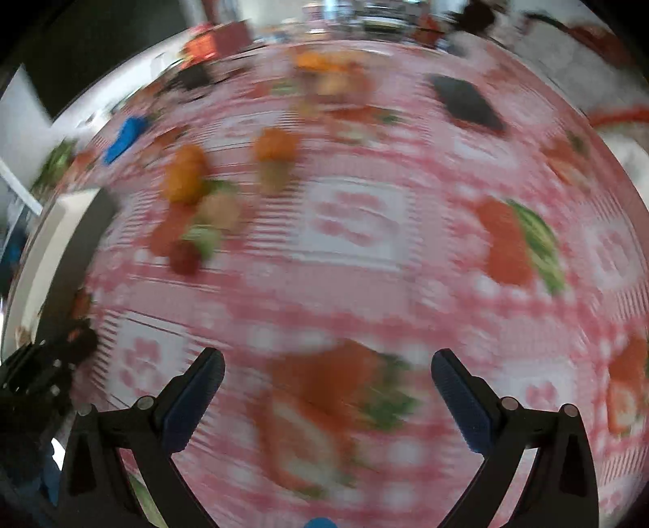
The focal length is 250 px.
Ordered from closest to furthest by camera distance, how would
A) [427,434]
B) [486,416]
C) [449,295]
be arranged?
[486,416] → [427,434] → [449,295]

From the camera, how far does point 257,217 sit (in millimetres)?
165

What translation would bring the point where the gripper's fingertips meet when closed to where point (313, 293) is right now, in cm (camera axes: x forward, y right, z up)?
(0.8, -0.9, 2.8)

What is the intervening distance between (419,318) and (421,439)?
65 mm

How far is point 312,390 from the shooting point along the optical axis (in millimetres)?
115

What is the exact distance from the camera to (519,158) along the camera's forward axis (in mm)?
181

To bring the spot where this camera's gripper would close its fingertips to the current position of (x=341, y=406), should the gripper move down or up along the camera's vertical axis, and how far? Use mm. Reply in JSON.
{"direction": "down", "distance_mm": 27}

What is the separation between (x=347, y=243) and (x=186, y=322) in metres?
0.111

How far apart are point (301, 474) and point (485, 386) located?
0.311 ft

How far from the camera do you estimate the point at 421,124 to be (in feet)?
0.671

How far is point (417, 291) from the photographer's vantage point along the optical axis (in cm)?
13.4

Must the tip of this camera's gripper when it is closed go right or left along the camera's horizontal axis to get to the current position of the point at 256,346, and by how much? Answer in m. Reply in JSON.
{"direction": "left", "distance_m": 0.039}

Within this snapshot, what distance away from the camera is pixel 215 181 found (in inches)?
7.44

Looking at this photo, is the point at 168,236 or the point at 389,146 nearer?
the point at 168,236

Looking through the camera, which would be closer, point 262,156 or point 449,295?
point 449,295

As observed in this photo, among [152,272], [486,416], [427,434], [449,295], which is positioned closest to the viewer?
[486,416]

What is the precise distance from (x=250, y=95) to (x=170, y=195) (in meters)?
0.215

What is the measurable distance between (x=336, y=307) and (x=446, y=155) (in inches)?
6.53

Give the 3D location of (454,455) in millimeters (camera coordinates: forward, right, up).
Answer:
(93, 66, -92)

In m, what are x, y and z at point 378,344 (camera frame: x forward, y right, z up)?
(0.124, 0.026, -0.034)

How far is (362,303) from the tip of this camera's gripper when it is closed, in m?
0.029

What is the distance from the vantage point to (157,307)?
14.3 centimetres

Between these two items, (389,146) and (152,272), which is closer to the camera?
(152,272)

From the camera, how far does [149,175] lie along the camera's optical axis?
0.700 feet

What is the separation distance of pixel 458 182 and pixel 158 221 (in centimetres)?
25.1

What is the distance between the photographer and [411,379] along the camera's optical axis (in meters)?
0.114

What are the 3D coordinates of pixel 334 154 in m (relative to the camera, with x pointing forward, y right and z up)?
(0.188, 0.006, 0.100)
